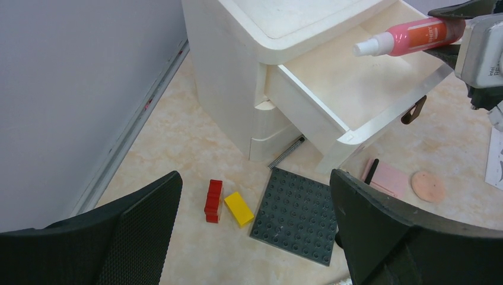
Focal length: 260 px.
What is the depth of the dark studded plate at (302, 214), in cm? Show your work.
Physical size ≈ 12.5 cm
Edges: (288, 251), (313, 180)
Apparent size = √((313 - 288)² + (251 - 180)²) = 75 px
Depth = focal length · physical size / apparent size = 260 · 12.5 / 75 = 43.3 cm
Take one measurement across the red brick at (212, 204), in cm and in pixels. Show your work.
Physical size ≈ 6.5 cm
Edges: (210, 222), (215, 180)
Apparent size = √((215 - 210)² + (222 - 180)²) = 42 px
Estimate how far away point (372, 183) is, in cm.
45.5
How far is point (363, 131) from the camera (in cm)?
24.5
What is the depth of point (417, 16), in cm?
35.4
